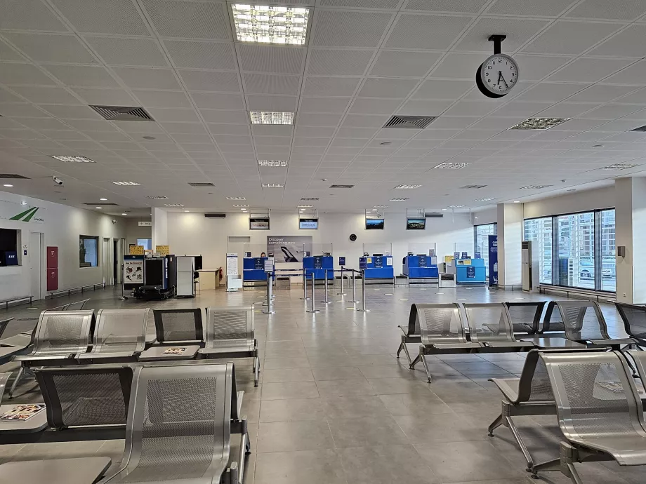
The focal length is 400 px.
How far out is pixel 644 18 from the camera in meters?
2.97

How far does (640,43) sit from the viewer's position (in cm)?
334

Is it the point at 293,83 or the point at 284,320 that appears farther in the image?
the point at 284,320

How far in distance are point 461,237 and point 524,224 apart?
4.84 meters

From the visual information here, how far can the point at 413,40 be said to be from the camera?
3262 millimetres

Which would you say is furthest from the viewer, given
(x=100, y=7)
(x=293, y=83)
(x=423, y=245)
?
(x=423, y=245)

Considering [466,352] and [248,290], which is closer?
[466,352]

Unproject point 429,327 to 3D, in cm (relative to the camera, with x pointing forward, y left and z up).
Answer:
(498, -133, -106)

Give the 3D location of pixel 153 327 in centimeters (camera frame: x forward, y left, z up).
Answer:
(800, 339, -172)

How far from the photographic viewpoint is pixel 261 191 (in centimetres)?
1209

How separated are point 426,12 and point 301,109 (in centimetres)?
226

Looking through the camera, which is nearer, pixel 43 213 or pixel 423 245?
pixel 43 213

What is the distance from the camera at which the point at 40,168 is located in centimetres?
830

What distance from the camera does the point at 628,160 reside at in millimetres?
8094

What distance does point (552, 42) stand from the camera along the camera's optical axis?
3.34 metres

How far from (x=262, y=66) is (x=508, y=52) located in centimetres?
221

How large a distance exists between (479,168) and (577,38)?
224 inches

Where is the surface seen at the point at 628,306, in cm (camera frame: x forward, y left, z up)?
(493, -377, -80)

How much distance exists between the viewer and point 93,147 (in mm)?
6609

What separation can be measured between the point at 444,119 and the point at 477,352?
3021 mm

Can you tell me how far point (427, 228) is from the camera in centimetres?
2056

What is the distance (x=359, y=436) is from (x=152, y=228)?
15.4m

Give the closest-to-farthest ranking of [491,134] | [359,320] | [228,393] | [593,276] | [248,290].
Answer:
1. [228,393]
2. [491,134]
3. [359,320]
4. [593,276]
5. [248,290]
